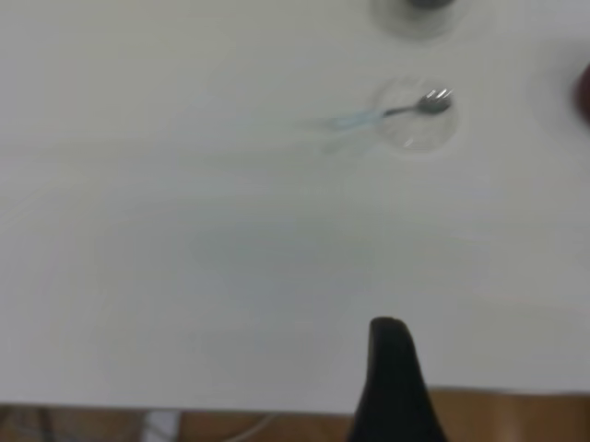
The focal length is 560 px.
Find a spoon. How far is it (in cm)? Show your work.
Location: (437, 100)
Opposite edges: (342, 129), (451, 97)
Span in the image = √((451 - 342)² + (129 - 97)²) = 114 px
Physical span ≈ 12.0 cm
Depth = focal length × physical span / span in the image = 560 × 12.0 / 114 = 58.9 cm
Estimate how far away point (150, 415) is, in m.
1.22
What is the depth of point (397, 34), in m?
0.62
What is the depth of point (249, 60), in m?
0.60
